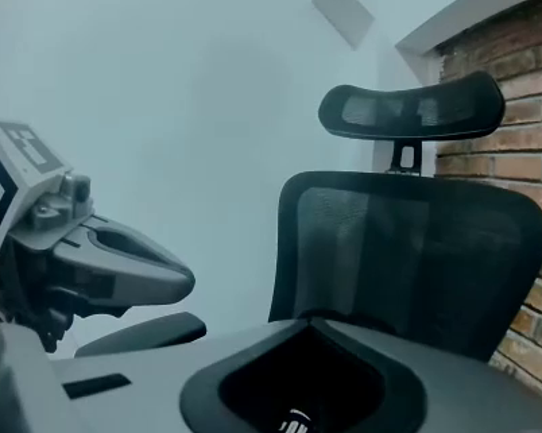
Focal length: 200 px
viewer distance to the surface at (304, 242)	48.5cm
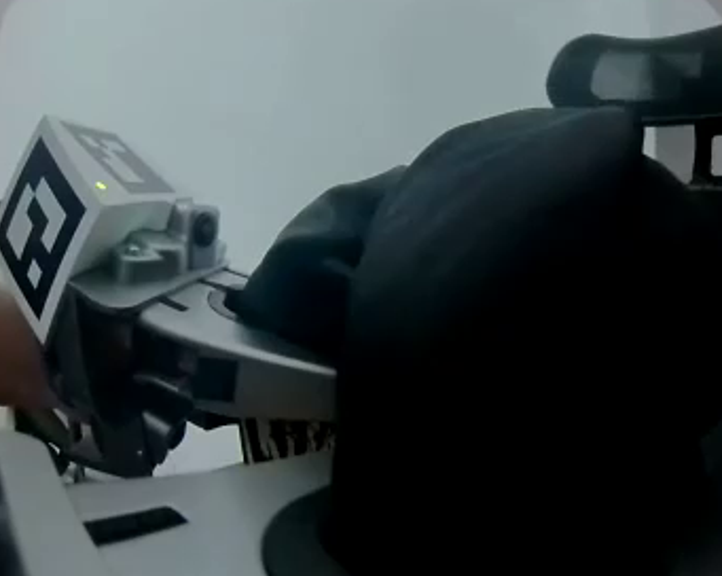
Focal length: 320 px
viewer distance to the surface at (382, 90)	50.0cm
